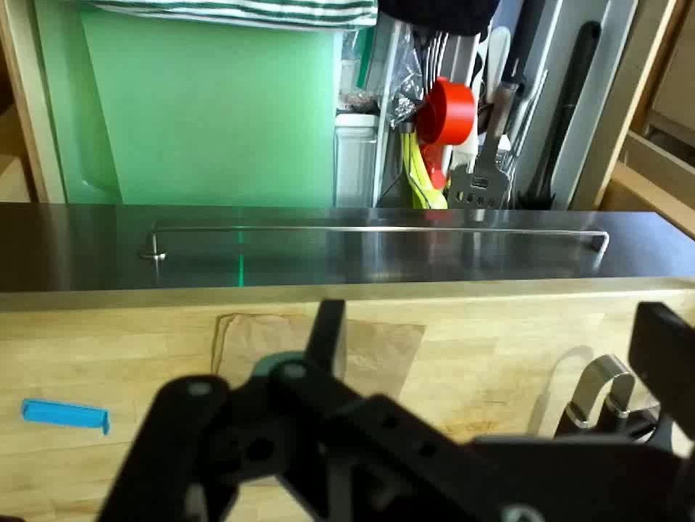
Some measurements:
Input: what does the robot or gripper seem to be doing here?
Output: it looks like it's working around an open kitchen drawer, maybe putting things away or taking them out.
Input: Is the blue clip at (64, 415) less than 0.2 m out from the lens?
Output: no
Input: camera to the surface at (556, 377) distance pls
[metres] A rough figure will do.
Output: about 0.51 m
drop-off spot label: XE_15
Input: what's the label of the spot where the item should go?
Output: it should go to the spot labelled XE_15.
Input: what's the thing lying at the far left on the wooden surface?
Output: it's a small blue plastic clip, like the kind used to seal bags.
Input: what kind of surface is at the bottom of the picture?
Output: it's a light-coloured wooden surface, like a butcher block countertop.
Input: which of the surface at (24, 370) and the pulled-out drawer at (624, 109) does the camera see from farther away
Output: the pulled-out drawer at (624, 109)
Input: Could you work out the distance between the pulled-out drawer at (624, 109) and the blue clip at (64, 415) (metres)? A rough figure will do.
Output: about 0.78 m
